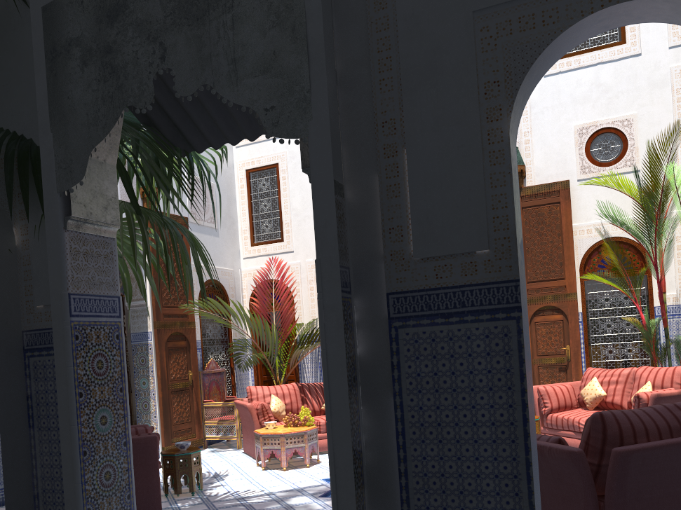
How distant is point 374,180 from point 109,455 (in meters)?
1.54

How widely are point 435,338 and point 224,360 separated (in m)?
5.71

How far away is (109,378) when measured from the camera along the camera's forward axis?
251 centimetres

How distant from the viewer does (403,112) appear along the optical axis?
2.21 meters

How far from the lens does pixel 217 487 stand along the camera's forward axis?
454 centimetres

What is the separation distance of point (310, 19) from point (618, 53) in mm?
5275

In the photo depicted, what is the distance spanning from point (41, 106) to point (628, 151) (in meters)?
5.45

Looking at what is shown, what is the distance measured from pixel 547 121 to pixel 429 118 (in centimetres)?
484

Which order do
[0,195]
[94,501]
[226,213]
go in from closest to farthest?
[94,501] < [0,195] < [226,213]

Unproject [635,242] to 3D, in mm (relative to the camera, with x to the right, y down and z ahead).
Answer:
(2870, -112, 6086)

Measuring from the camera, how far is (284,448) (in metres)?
5.01

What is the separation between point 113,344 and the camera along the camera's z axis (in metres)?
2.57

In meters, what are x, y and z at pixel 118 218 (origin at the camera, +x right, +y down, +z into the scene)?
(-0.95, -0.15, 2.67)

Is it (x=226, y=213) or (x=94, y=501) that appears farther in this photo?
(x=226, y=213)

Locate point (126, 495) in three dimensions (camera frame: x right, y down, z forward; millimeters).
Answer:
(-910, 1016, 2486)

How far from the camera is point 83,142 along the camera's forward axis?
2.42 metres

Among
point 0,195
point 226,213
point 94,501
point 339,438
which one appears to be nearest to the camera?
point 339,438

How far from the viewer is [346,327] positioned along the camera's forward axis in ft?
7.02

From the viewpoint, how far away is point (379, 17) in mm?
2292

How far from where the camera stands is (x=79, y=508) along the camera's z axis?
2.27 metres

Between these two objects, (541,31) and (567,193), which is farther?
(567,193)

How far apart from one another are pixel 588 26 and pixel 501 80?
29cm
